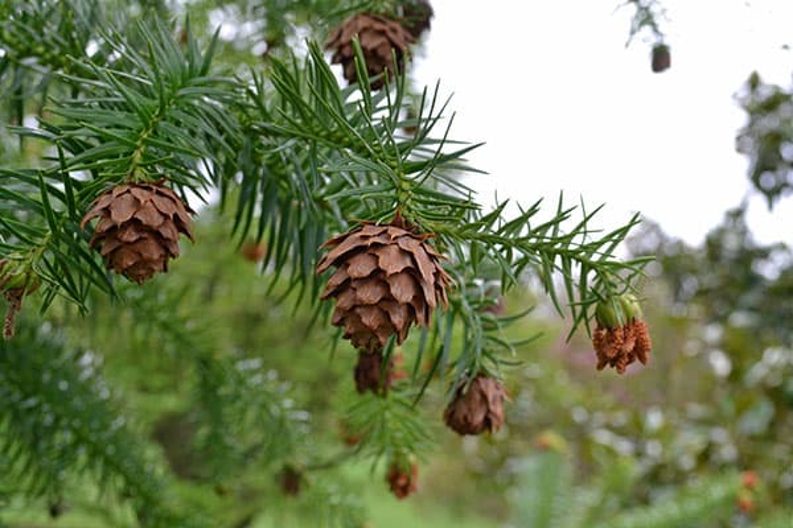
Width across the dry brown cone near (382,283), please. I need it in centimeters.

3.6 cm

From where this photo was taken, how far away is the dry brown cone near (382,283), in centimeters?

28.9 cm

